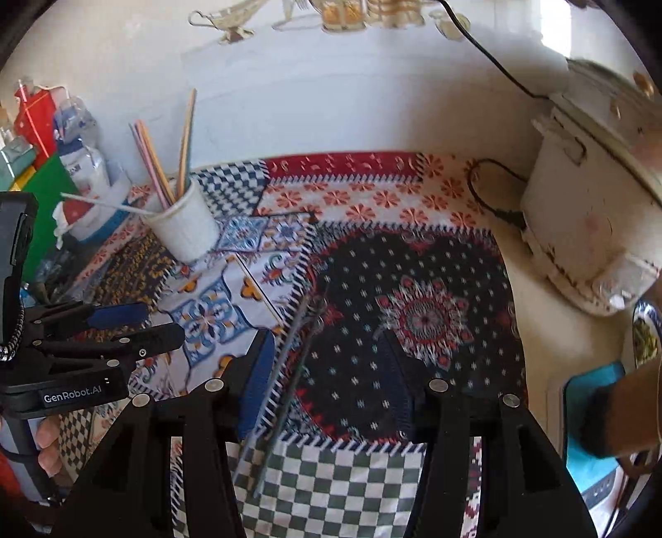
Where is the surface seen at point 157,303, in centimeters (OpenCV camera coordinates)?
(-22.9, 4.1, 29.7)

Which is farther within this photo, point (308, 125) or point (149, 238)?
point (149, 238)

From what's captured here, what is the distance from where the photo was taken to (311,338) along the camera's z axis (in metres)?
0.25

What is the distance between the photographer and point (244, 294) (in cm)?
28.9

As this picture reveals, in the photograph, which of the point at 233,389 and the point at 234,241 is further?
the point at 234,241

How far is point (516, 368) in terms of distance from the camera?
0.19 meters

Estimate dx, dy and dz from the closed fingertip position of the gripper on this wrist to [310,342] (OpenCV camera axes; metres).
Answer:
(-0.014, 0.032, 0.117)

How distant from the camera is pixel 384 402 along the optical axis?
0.667ft

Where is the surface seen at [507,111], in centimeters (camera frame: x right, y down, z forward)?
(26.6, -23.4, 24.2)

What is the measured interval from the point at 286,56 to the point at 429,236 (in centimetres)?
30.9

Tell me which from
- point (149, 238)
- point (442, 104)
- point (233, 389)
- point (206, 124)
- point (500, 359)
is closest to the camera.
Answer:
point (233, 389)

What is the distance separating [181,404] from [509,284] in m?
0.33

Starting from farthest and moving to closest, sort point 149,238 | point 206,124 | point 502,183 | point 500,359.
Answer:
point 149,238, point 206,124, point 502,183, point 500,359

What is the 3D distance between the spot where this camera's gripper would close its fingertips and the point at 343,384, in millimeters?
112

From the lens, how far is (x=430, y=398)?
0.234ft

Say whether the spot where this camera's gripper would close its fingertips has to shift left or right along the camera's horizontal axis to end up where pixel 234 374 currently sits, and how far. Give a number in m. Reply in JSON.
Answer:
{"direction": "left", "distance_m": 0.033}

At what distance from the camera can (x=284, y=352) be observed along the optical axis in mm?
240

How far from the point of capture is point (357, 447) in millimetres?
182

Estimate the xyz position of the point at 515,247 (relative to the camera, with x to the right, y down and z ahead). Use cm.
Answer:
(26.2, -3.5, 27.6)

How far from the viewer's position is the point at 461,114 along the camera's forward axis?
0.893ft

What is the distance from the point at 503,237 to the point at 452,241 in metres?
0.09

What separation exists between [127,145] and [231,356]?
1.620ft

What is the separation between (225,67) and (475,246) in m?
0.43

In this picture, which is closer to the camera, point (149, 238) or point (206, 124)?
point (206, 124)

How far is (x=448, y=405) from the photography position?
0.213 feet

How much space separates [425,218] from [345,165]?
0.15 metres

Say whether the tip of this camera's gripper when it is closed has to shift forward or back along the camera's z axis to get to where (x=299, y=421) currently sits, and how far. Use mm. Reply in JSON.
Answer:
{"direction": "forward", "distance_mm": 73}
